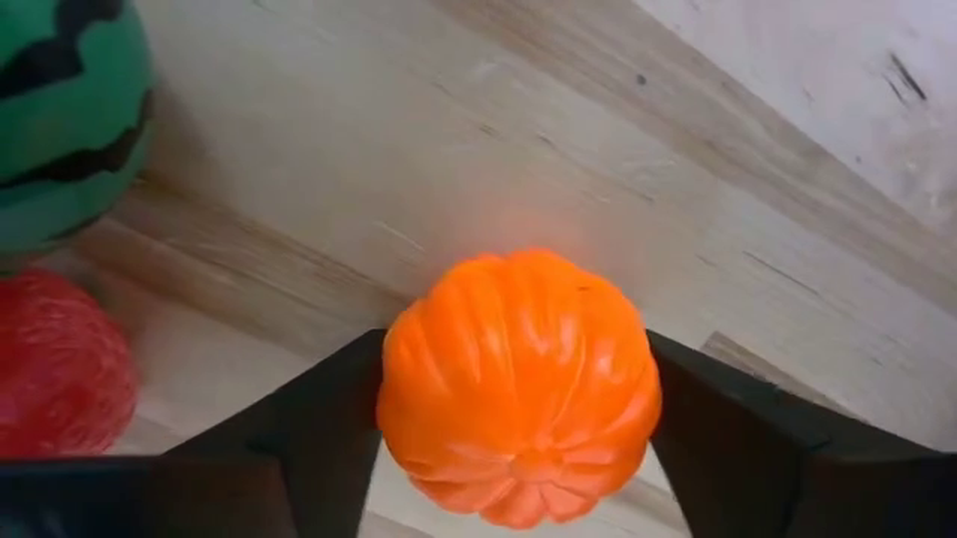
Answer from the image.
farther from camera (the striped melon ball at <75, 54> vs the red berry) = red berry
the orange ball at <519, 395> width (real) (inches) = 2.0
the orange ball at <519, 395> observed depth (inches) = 3.0
